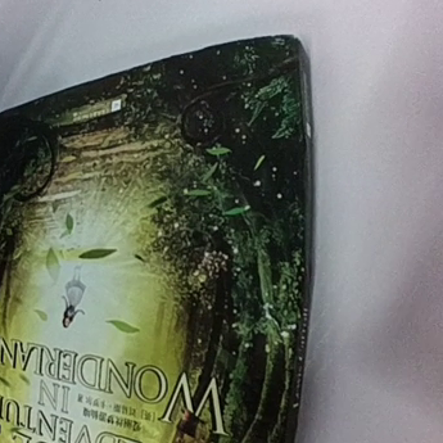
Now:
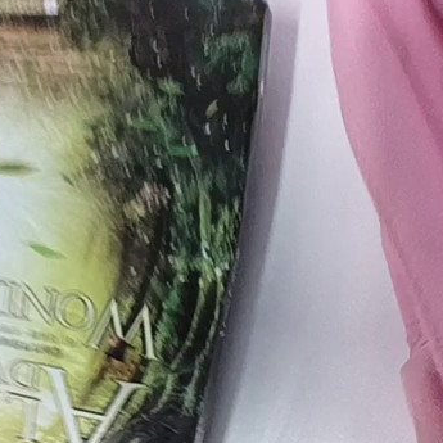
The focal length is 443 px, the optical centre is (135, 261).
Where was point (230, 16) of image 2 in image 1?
moved
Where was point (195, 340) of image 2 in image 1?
moved
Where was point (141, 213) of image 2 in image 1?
moved
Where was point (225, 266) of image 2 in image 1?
moved
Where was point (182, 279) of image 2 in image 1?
moved
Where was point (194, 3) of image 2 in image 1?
moved
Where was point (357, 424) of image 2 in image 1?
out of view
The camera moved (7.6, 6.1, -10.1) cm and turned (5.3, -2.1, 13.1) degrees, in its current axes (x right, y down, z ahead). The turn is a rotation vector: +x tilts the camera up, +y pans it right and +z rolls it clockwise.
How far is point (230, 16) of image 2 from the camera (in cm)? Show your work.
Same point in image 1: it moved, so can't triangulate
Depth ≈ 12.1 cm
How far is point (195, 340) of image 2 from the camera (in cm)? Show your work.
Same point in image 1: it moved, so can't triangulate
Depth ≈ 13.0 cm
